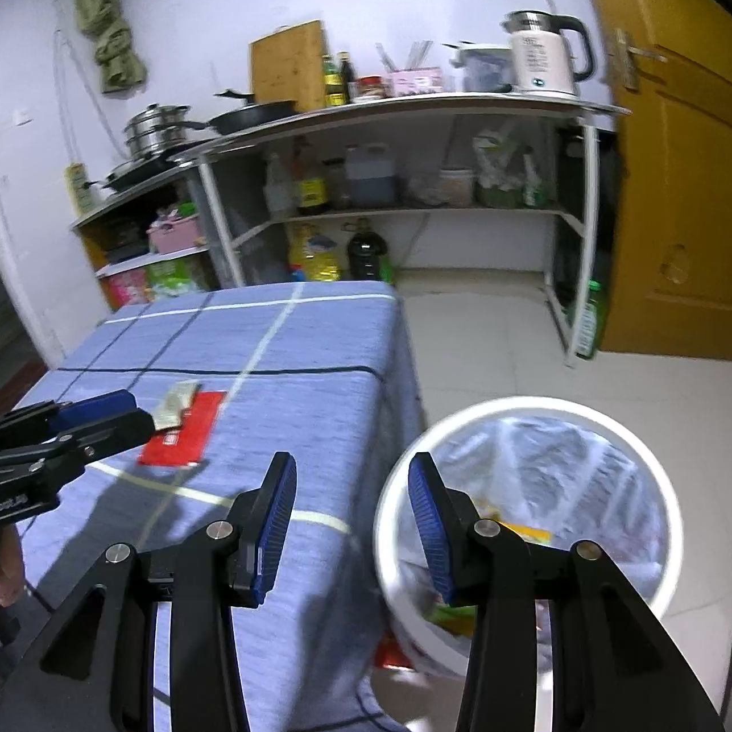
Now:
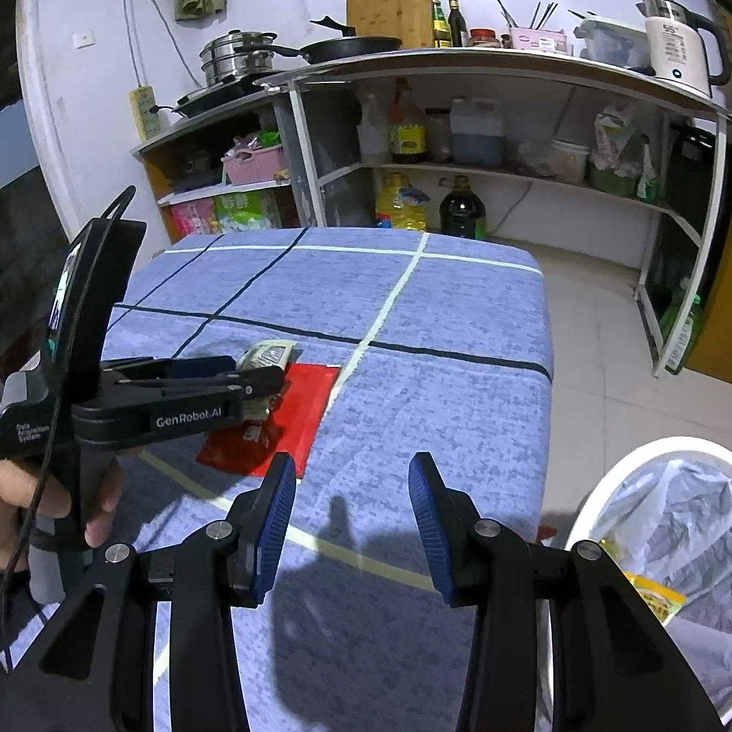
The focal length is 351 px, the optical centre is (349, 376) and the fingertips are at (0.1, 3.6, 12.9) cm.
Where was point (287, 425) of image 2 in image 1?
[190, 432]
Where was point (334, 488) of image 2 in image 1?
[218, 464]
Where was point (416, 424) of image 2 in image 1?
[271, 418]
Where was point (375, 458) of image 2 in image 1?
[243, 443]
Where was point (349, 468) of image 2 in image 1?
[228, 451]
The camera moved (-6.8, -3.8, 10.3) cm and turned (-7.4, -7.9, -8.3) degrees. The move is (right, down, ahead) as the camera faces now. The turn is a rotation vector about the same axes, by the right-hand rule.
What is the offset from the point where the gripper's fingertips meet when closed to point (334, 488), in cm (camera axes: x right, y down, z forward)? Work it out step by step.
Same point in image 1: (218, 464)
Lens distortion: small
Without the rotation = (218, 464) rotated by (7.4, 7.9, 8.3) degrees = (265, 399)
Parallax in y = 399 − 488 = -89 px
Pixels from centre = 399 − 376 = 23 px
Depth = (focal length × move down − pixels from centre × move ahead) ÷ parallax = (351 × (-3.8) − 23 × 10.3) ÷ (-89) = (-1333.8 − 236.9) ÷ (-89) = -1570.7 ÷ (-89) = 17.6 cm
Right of the camera ≈ -0.8 cm
Down from the camera ≈ 5.9 cm
Offset = (right, down, depth) − fingertips = (-0.8, 5.9, 17.6) − (0.1, 3.6, 12.9) = (-0.9, 2.3, 4.7) cm
Would closing now pinch that exact spot? no
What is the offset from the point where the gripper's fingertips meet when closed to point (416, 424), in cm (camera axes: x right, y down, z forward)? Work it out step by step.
Same point in image 1: (271, 418)
Lens distortion: small
Without the rotation = (271, 418) rotated by (7.4, 7.9, 8.3) degrees = (319, 364)
Parallax in x = 319 − 416 = -97 px
Pixels from centre = 319 − 349 = -30 px
Depth = (focal length × move right − pixels from centre × move ahead) ÷ parallax = (351 × (-6.8) − (-30) × 10.3) ÷ (-97) = (-2386.8 − (-309)) ÷ (-97) = -2077.8 ÷ (-97) = 21.4 cm
Right of the camera = (x − centre x) × depth ÷ focal length = (416 − 349) × 21.4 ÷ 351 = 4.1 cm
Down from the camera = (y − centre y) × depth ÷ focal length = (424 − 376) × 21.4 ÷ 351 = 2.9 cm
Offset = (right, down, depth) − fingertips = (4.1, 2.9, 21.4) − (0.1, 3.6, 12.9) = (4.0, -0.7, 8.5) cm
Would closing now pinch that exact spot? no
